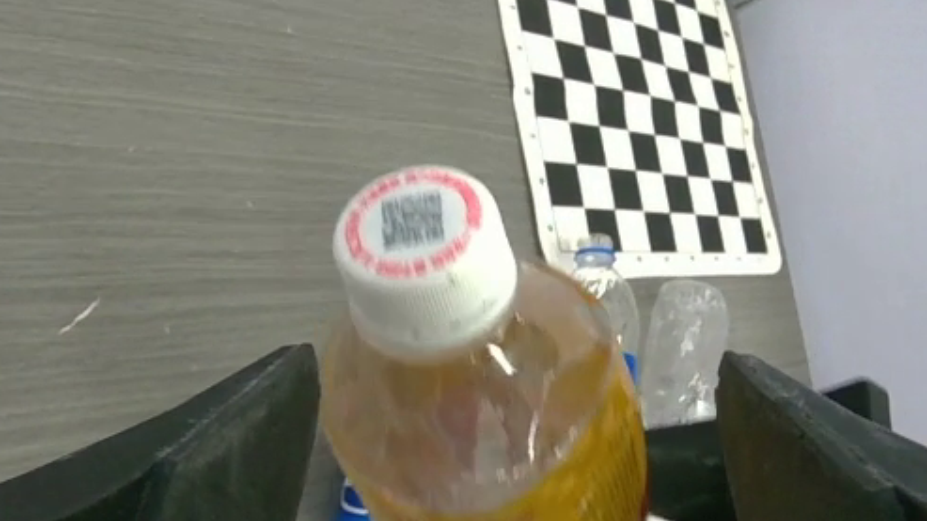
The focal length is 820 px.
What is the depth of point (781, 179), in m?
0.90
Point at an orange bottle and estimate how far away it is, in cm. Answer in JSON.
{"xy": [480, 405], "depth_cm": 15.8}
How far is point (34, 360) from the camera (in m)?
0.39
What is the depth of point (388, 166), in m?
0.55
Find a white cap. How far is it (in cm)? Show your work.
Pixel: (425, 260)
Edges: (400, 172), (450, 347)
Size in pixels = √((450 - 400)² + (347 - 172)²) = 182 px
True size ≈ 3.3 cm
Depth = focal length × true size / size in pixels = 820 × 3.3 / 182 = 14.9 cm
